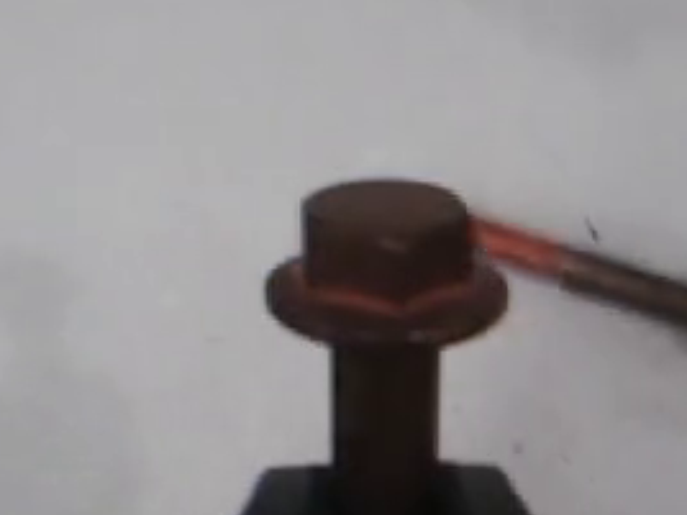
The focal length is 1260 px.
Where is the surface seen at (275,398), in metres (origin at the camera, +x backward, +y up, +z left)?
(-0.261, -0.029, 0.014)

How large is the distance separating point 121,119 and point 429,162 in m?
0.069

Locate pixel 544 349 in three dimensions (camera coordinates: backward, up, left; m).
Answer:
(-0.268, -0.020, -0.043)

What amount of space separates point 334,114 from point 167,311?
59mm

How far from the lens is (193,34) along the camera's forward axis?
289 mm

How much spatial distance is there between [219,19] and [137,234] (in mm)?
56

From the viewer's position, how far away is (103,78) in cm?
28.5

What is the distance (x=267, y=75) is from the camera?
287 mm

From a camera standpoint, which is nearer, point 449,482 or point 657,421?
point 449,482

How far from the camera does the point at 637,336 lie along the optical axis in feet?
0.885

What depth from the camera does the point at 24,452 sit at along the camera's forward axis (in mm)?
255

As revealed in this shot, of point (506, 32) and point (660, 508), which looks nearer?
point (660, 508)

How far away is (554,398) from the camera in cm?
26.5

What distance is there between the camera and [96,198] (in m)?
0.275

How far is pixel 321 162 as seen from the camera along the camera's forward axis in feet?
0.920

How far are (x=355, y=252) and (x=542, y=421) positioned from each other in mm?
177

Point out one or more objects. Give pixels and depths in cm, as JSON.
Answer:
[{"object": "bolt", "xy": [378, 283], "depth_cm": 9.4}]
